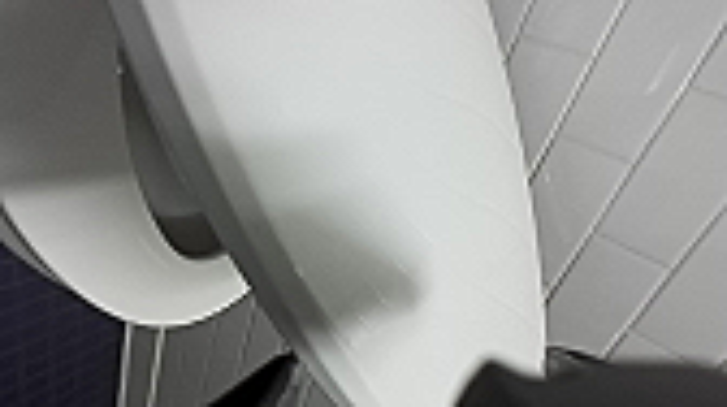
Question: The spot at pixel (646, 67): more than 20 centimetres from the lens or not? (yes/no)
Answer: Yes.

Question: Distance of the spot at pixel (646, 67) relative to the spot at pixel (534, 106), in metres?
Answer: ~0.09 metres.

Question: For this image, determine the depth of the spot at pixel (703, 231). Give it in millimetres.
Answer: ~340 millimetres.

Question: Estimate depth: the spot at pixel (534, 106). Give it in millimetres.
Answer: ~377 millimetres.

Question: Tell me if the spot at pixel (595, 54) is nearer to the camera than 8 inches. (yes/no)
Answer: No.

